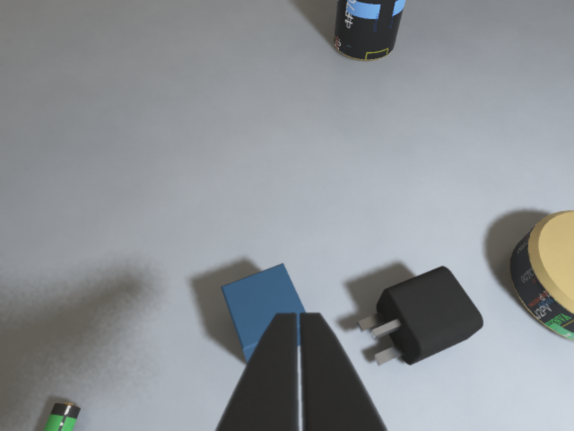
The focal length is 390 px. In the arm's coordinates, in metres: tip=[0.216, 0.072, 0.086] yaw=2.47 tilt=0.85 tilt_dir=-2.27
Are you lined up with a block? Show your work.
Block: at (260, 303)
Where the gripper would land if it went straight down: (294, 394)
Gap right in the image ≈ -0.019 m
Gap up in the image ≈ 0.041 m
Image right, in the arm's axes = (cos(yaw), sin(yaw)) = (cos(2.47), sin(2.47)) = (-0.783, 0.622)
Image up, in the arm's axes = (-sin(yaw), cos(yaw)) = (-0.622, -0.783)
Move = gap right · image right + gap up · image up = -0.019 · (-0.783, 0.622) + 0.041 · (-0.622, -0.783) = (-0.011, -0.044) m
Goal = tip + move = (0.216, 0.072) + (-0.011, -0.044) = (0.205, 0.028) m
Length of the move = √((-0.011)² + (-0.044)²) = 0.045 m
Lined up (within 0.02 m)? 0.045 ≥ 0.02, so no
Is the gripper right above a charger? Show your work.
Charger: at (422, 317)
Where the gripper would land if it went straight down: (294, 394)
Gap right in the image ≈ 0.074 m
Gap up in the image ≈ 0.033 m
Image right, in the arm's axes = (cos(yaw), sin(yaw)) = (cos(2.47), sin(2.47)) = (-0.783, 0.622)
Image up, in the arm's axes = (-sin(yaw), cos(yaw)) = (-0.622, -0.783)
Move = gap right · image right + gap up · image up = 0.074 · (-0.783, 0.622) + 0.033 · (-0.622, -0.783) = (-0.078, 0.020) m
Goal = tip + move = (0.216, 0.072) + (-0.078, 0.020) = (0.138, 0.092) m
Length of the move = √((-0.078)² + 0.020²) = 0.081 m
Lined up (within 0.02 m)? 0.081 ≥ 0.02, so no
